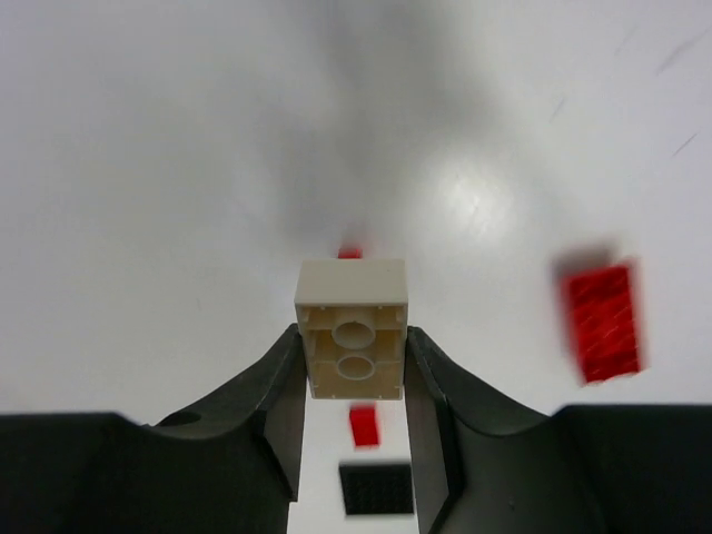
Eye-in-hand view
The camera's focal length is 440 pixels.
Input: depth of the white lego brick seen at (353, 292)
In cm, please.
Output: approximately 12.4 cm
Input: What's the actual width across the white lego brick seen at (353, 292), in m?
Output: approximately 0.031 m
